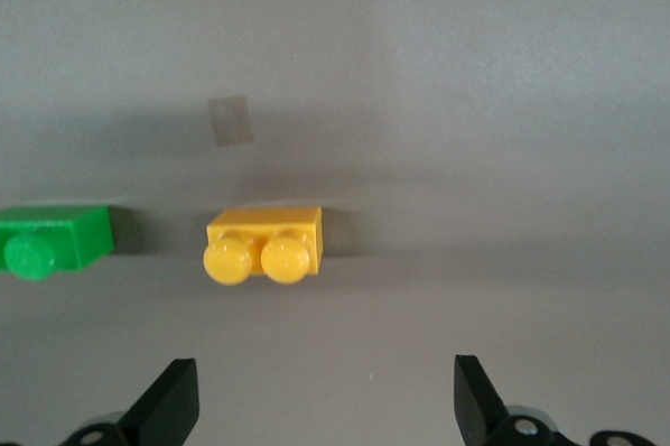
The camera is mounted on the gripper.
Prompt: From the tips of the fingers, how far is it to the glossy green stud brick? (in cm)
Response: 17.7 cm

